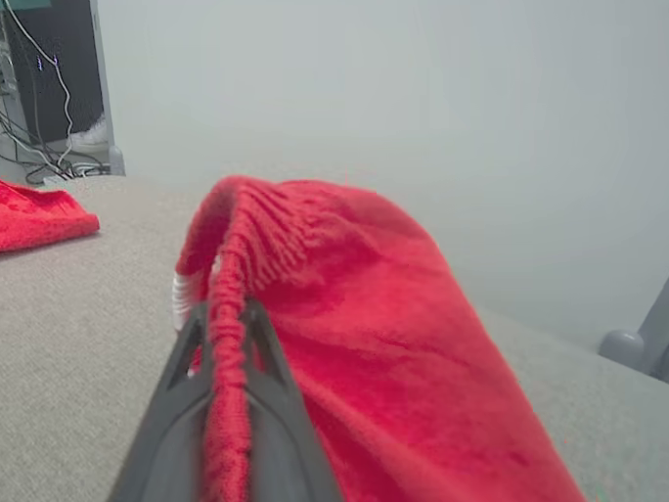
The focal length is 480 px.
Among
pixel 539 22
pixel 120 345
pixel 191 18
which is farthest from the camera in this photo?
pixel 191 18

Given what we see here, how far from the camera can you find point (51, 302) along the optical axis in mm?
318

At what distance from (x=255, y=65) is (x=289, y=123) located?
10.6cm

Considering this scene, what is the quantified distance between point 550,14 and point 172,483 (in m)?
0.612

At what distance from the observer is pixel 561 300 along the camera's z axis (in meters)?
0.661

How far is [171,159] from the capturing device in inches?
36.86

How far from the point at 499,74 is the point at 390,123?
0.458 feet

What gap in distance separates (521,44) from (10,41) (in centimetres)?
162.0

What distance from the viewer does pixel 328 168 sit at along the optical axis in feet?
2.494

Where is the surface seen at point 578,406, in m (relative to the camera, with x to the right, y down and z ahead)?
(0.140, 0.092, 0.318)

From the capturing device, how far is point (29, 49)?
1.478 meters

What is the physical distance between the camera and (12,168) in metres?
1.471

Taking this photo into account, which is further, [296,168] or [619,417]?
[296,168]

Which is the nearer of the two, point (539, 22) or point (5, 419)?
point (5, 419)

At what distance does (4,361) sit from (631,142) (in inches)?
24.00

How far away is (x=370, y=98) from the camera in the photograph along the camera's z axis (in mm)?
686

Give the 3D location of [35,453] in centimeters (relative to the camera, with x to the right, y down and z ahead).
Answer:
(-15.1, 10.4, 21.5)

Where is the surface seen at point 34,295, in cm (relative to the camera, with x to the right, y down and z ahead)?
(-22.5, 3.3, 32.5)

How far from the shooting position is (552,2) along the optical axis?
0.552m

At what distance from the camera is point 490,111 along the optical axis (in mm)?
620

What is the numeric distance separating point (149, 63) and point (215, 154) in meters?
0.218

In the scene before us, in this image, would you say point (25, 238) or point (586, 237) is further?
point (586, 237)

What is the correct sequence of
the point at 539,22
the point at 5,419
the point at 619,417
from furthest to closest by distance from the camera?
the point at 539,22 > the point at 619,417 > the point at 5,419
